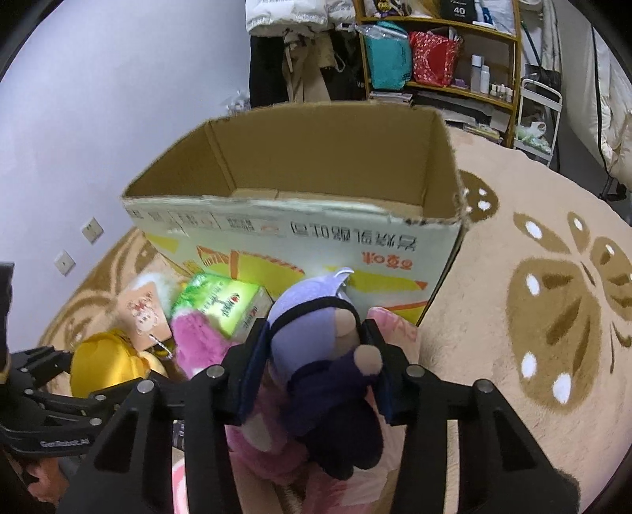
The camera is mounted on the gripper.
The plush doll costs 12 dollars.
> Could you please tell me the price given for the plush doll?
12 dollars
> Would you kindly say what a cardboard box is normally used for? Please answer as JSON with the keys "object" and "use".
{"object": "cardboard box", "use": "storing, packing or shipping things"}
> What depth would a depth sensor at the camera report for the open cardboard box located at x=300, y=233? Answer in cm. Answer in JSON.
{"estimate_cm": 11.0}
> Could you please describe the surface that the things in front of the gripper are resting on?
They are resting on a soft beige blanket or cover with a brown pattern.
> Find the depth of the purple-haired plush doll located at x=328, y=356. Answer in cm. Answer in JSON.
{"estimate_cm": 9.6}
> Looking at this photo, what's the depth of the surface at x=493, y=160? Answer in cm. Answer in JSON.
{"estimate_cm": 29.5}
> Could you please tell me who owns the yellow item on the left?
I'm afraid the photo can't tell me who owns it.
